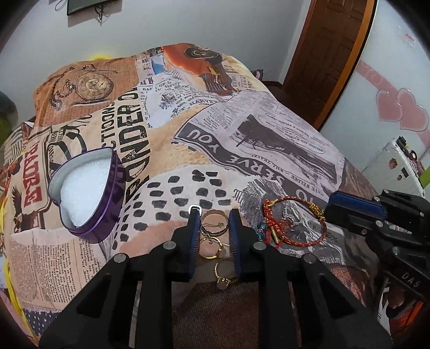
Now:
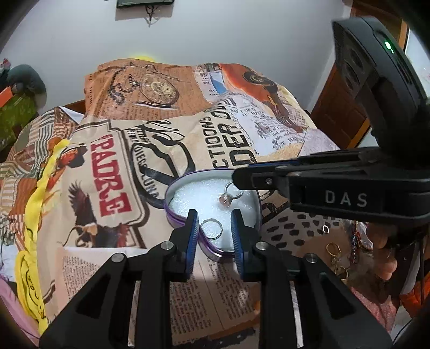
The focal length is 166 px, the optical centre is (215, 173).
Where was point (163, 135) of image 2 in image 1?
[74, 130]
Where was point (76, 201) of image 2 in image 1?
[15, 199]
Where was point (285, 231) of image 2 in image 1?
[132, 211]
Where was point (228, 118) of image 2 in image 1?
[135, 98]
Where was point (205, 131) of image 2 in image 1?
[104, 117]
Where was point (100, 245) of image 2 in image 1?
[23, 229]
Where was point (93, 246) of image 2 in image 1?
[21, 230]
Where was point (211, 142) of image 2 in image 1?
[105, 127]
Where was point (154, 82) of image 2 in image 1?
[89, 80]
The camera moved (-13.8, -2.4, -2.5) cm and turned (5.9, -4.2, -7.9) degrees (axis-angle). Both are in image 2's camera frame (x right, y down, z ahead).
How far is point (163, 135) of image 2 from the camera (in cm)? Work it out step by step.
Same point in image 1: (74, 130)
Lens distortion: too large to triangulate
Depth by eye ~ 25.5 cm
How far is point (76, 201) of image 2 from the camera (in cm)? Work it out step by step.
Same point in image 1: (15, 199)
Lens distortion: too large to triangulate
Depth by eye ~ 14.3 cm
